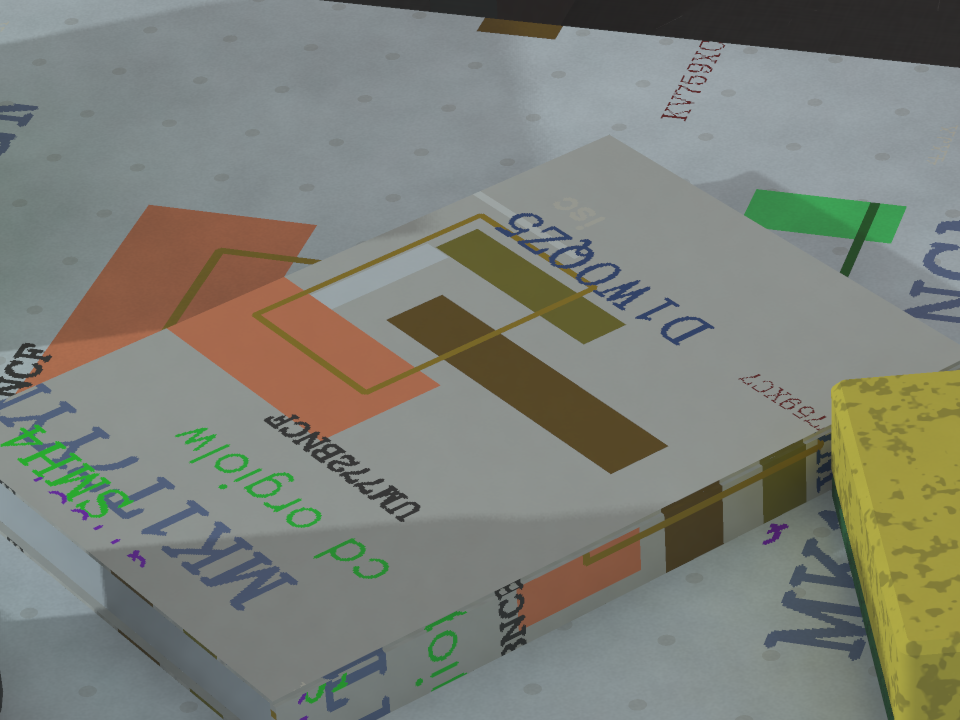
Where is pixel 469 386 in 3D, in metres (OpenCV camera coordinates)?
(-0.002, 0.006, 0.942)

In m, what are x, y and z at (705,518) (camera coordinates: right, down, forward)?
(0.048, 0.034, 0.908)

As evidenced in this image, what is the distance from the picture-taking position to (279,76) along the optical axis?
1.10 m

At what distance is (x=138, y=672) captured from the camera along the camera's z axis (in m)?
0.89

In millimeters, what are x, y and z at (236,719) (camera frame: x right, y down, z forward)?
(-50, 74, 871)

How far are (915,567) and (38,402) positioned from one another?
210mm

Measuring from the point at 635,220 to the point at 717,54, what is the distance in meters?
0.11

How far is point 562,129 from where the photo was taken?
1.07m

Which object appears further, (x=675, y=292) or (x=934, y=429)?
(x=675, y=292)

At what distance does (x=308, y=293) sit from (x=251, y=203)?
7.3 centimetres

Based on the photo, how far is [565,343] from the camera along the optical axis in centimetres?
95.5

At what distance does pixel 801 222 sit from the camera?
1.02m

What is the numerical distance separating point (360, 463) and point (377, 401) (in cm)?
2.4

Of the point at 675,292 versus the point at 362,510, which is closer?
the point at 362,510

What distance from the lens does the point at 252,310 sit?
0.97 m

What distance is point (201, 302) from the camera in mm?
1008

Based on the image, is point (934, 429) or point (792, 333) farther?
point (792, 333)

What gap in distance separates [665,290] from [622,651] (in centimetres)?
11.6

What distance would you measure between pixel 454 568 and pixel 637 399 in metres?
0.07

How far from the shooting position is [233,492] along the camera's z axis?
0.91m

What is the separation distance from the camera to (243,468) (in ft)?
3.02
